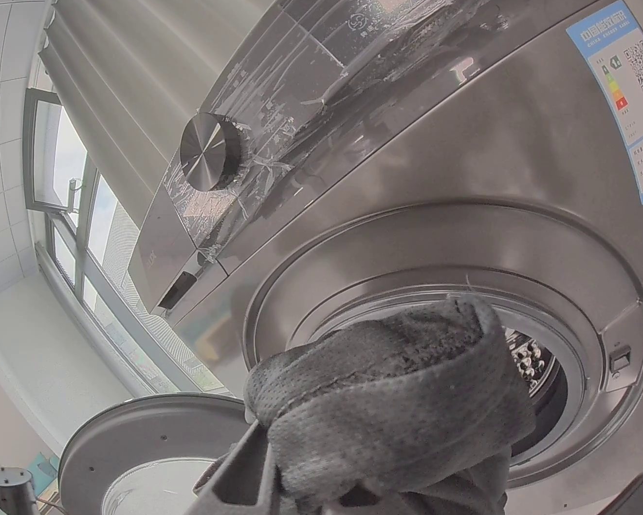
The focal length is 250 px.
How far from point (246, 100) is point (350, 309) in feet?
0.59

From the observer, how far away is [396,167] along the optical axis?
14.7 cm

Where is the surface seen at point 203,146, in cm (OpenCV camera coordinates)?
(-8.5, -8.3, 16.7)

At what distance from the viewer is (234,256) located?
22.2 cm

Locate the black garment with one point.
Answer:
(399, 409)

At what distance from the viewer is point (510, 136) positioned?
11.6 centimetres

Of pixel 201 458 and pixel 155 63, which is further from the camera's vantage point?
pixel 155 63

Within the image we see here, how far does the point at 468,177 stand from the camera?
0.14 m

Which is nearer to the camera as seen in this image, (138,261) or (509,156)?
(509,156)

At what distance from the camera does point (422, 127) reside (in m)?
0.13

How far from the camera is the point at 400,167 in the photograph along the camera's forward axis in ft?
0.48

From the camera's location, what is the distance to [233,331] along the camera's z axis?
11.13 inches

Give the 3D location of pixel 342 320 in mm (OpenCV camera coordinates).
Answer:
(19, 55, 217)

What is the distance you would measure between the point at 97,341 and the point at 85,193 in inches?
93.36

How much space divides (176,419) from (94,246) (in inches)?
104.44

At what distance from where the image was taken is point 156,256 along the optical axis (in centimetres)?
26.8

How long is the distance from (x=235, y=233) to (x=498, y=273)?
0.21m

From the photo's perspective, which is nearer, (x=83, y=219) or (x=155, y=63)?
(x=155, y=63)
